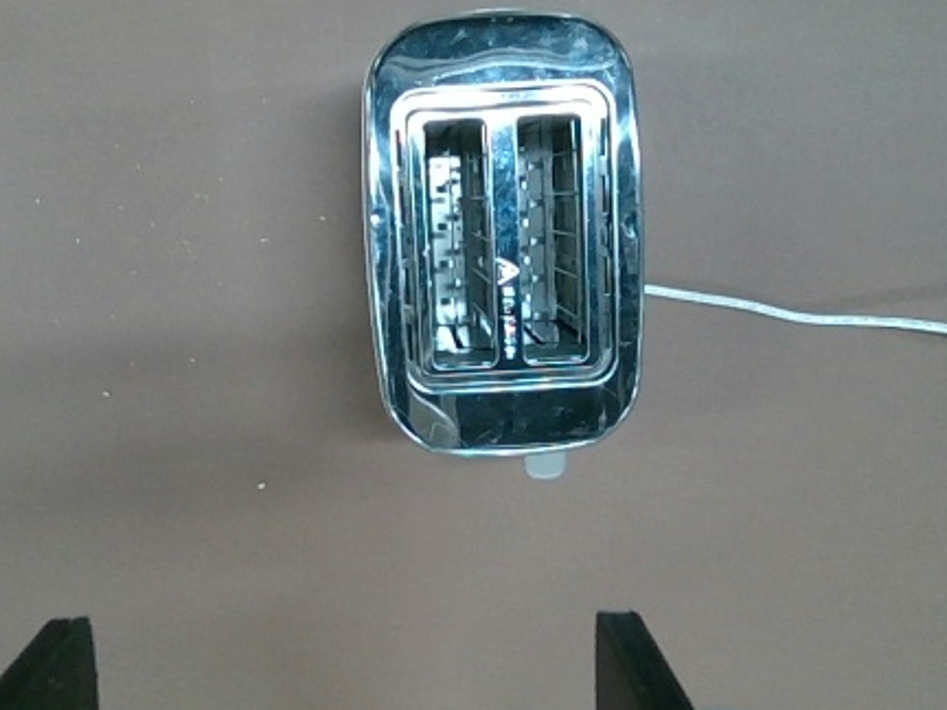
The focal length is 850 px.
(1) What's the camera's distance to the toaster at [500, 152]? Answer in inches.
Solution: 18.2 inches
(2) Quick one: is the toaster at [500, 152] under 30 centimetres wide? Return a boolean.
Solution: true
